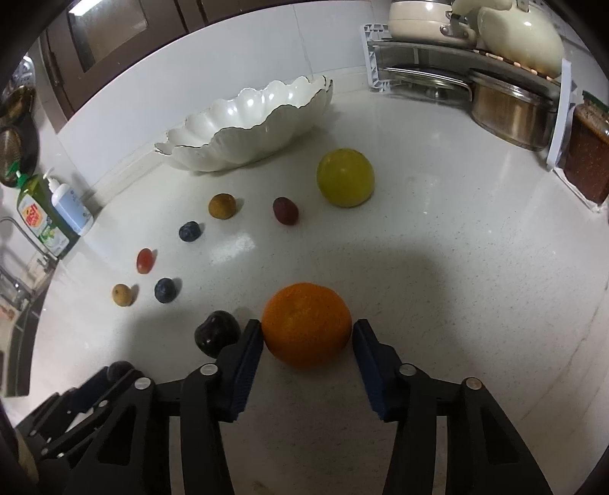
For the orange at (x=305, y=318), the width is 1.6 in.
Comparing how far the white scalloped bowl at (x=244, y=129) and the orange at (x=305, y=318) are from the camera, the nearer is the orange.
